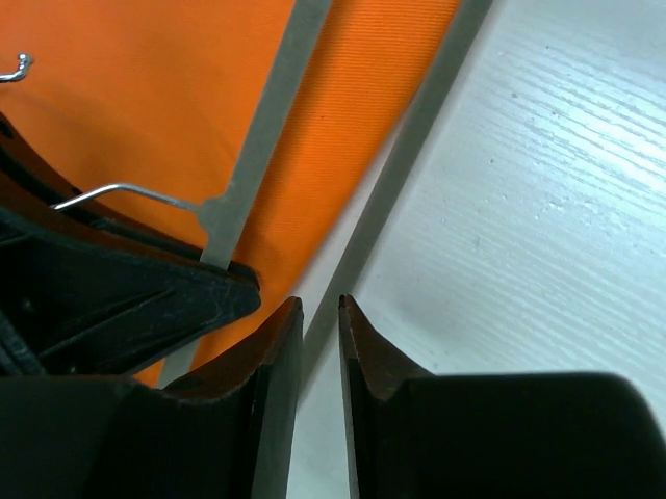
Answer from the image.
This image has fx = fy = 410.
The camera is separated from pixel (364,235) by 0.204 m.
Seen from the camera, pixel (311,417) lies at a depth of 0.222 m.
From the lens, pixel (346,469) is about 0.216 m away.
